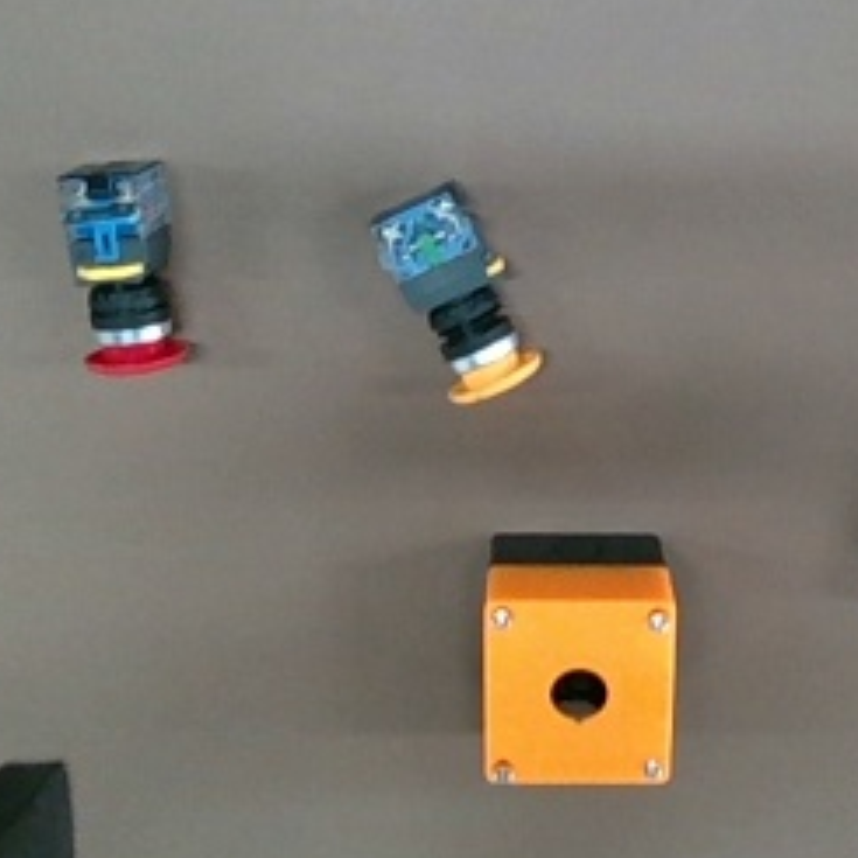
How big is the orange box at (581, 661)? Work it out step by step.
Actual span ≈ 9.6 cm
Edge pixels: (581, 537), (581, 782)
Span in pixels = 782 - 537 = 245 px
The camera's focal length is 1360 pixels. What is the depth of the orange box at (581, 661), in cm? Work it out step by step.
Depth = focal length × actual span / span in pixels = 1360 × 9.6 / 245 = 53.3 cm
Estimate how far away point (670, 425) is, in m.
0.555
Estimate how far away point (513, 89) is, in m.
0.517
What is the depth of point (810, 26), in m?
0.514
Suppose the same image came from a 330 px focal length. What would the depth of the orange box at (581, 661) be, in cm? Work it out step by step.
Depth = focal length × actual span / span in pixels = 330 × 9.6 / 245 = 12.9 cm
